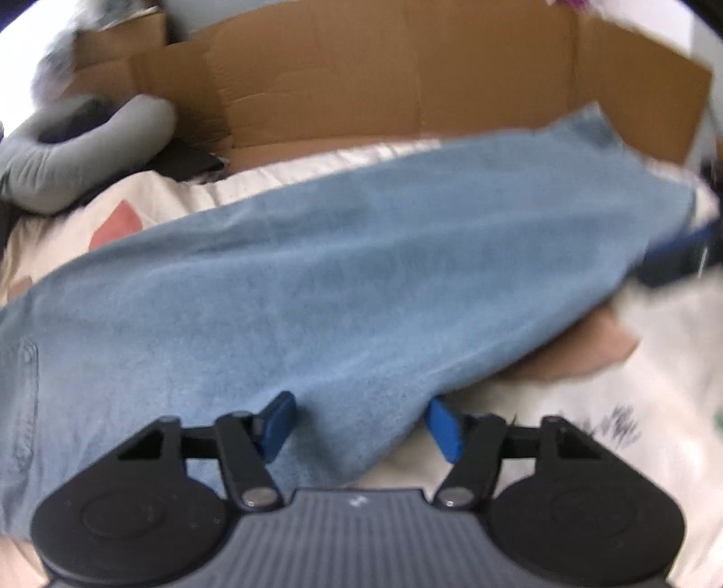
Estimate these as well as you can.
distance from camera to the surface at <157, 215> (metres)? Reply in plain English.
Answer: In this image, the depth of the surface at <157, 215> is roughly 0.247 metres.
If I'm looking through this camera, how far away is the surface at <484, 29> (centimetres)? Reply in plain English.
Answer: Relative to the camera, the surface at <484, 29> sits at a depth of 27.8 centimetres.
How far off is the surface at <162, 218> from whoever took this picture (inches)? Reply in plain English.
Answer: The distance between the lens and the surface at <162, 218> is 9.8 inches.
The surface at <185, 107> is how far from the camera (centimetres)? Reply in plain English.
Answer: From the viewpoint of this photo, the surface at <185, 107> is 44.0 centimetres away.
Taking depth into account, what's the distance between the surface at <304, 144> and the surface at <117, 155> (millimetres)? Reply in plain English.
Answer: The surface at <117, 155> lies at a distance from the surface at <304, 144> of about 270 millimetres.
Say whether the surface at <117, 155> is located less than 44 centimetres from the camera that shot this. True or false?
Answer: true
